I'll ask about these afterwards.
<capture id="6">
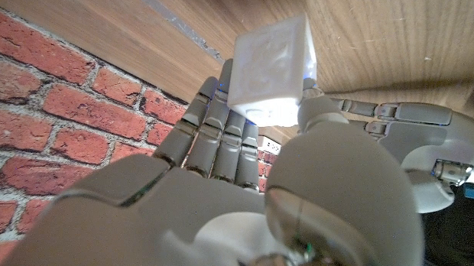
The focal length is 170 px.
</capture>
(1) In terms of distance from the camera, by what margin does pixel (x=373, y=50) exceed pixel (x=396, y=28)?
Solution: Around 2.8 centimeters.
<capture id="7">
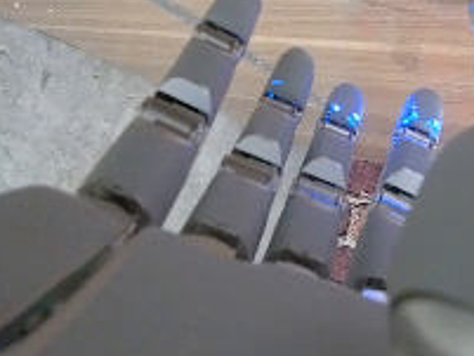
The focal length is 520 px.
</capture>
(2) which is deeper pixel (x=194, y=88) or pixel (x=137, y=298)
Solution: Pixel (x=194, y=88).
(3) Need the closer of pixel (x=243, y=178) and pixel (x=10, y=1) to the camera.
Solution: Pixel (x=243, y=178).
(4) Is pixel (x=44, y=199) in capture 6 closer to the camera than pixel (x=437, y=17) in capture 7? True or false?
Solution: False.
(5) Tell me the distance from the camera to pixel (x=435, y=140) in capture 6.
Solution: Around 20.0 centimeters.
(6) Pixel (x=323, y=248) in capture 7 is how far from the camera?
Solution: Around 12.6 centimeters.
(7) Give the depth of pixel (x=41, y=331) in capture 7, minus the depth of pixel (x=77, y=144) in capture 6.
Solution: -28.6 centimeters.
